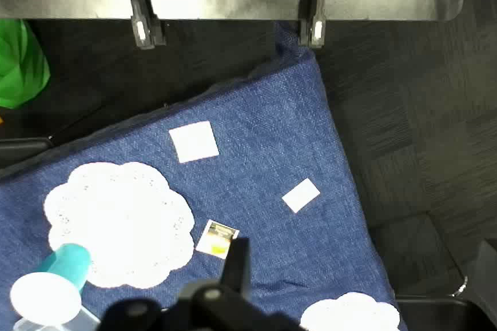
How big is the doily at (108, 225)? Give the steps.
Physical size ≈ 23.4 cm
Edge pixels: (51, 225), (193, 225)
Size in the image = 193 - 51 = 142 px
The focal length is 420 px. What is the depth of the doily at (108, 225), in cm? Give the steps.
Depth = focal length × physical size / size in the image = 420 × 23.4 / 142 = 69.2 cm
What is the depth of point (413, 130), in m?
1.578
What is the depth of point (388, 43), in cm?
143.5
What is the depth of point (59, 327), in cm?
74.1
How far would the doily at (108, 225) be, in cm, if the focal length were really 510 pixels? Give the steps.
Depth = focal length × physical size / size in the image = 510 × 23.4 / 142 = 84.0 cm
